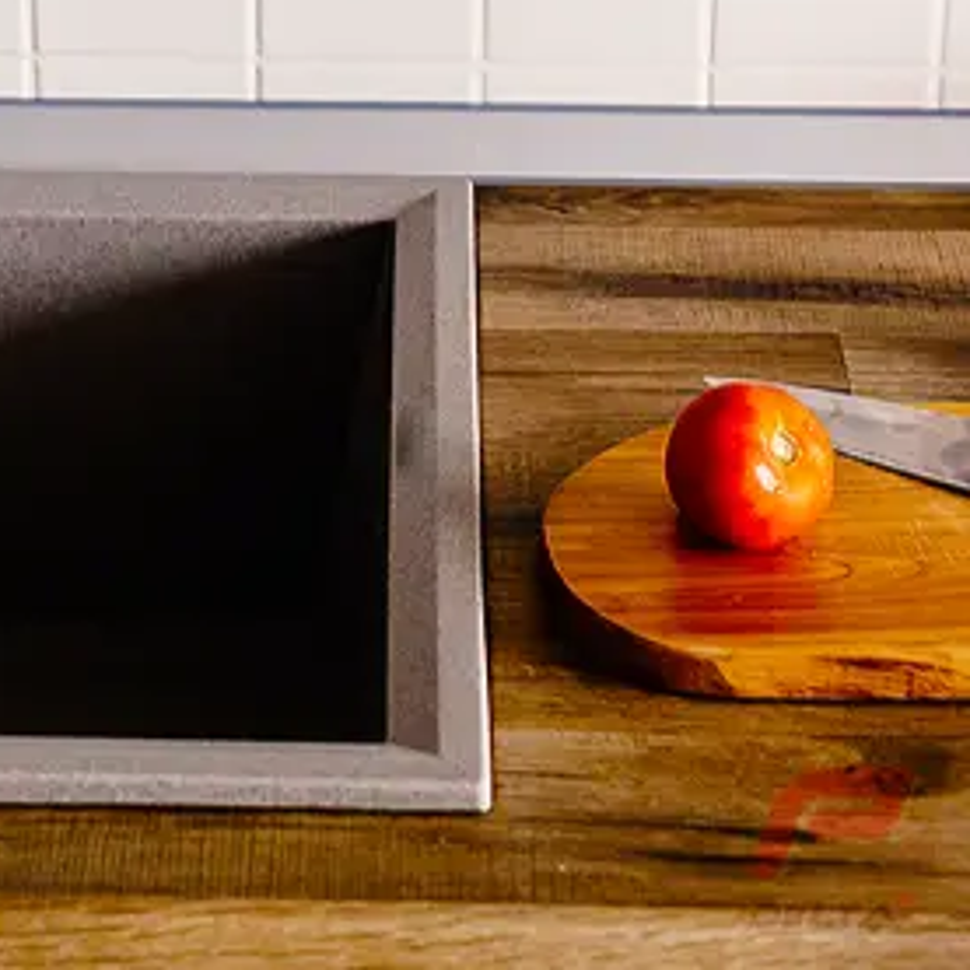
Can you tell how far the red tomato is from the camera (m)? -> 1.67 meters
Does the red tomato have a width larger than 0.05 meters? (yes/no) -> yes
